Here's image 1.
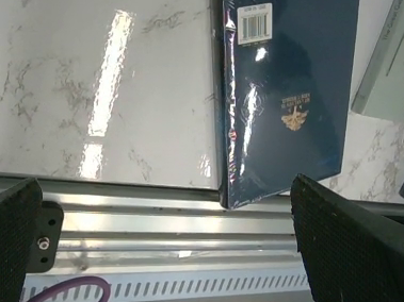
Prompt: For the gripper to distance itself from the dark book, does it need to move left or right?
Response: Left.

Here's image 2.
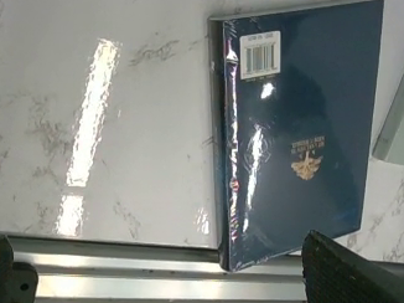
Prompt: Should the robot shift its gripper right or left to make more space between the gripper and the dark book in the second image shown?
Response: Left.

